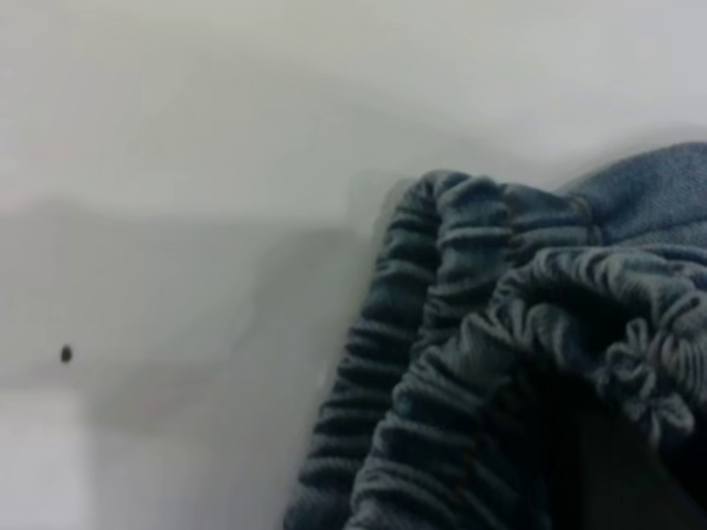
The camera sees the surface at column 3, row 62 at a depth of 20.9 cm.
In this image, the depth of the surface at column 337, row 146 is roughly 22.7 cm.
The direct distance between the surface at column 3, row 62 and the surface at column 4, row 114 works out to 1.7 cm.
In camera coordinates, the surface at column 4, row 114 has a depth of 20.6 cm.
